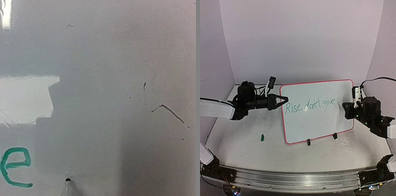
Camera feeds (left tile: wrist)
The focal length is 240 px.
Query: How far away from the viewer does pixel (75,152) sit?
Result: Approximately 13.4 centimeters.
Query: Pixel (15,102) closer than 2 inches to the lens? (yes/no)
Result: No.
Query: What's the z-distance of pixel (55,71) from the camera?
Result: Approximately 12.8 centimeters.
